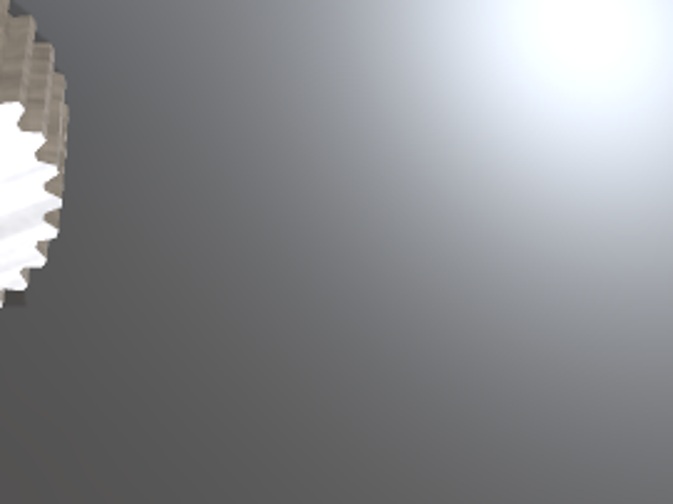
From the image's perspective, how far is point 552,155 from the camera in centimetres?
10.6

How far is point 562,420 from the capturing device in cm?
12.8

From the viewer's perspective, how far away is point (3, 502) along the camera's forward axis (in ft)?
0.41

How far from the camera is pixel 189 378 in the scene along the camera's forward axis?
11.6cm

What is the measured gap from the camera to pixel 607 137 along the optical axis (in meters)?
0.10

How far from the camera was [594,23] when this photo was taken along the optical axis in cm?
9.8

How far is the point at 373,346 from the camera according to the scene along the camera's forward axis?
117 millimetres
